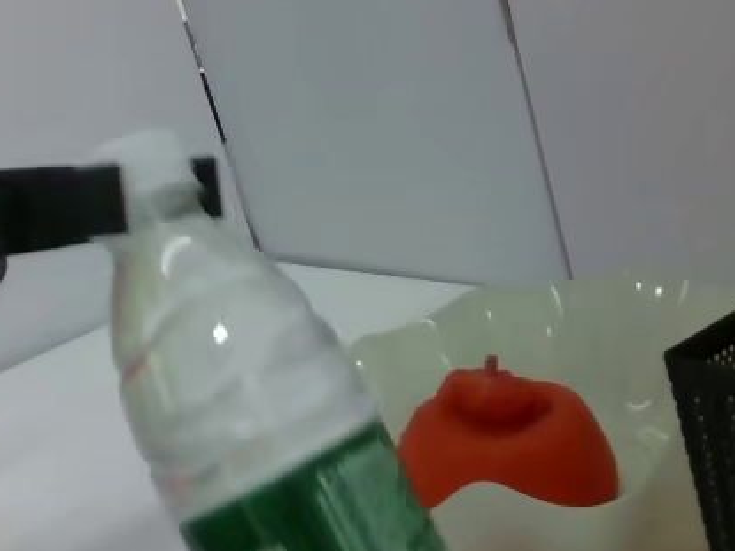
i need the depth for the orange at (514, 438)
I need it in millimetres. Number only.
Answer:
411
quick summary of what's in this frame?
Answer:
A clear plastic bottle with a green label is held by its neck in front of a pale scalloped bowl with a red-orange fruit-like object in it, with a black mesh container at the right edge.
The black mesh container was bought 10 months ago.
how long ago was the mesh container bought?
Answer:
10 months ago
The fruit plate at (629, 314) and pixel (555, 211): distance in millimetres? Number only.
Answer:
154
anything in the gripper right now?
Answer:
Yes, it's gripping a clear plastic bottle by the neck, just below the white cap.
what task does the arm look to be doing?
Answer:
moving a bottle
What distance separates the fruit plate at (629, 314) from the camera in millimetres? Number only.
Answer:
525
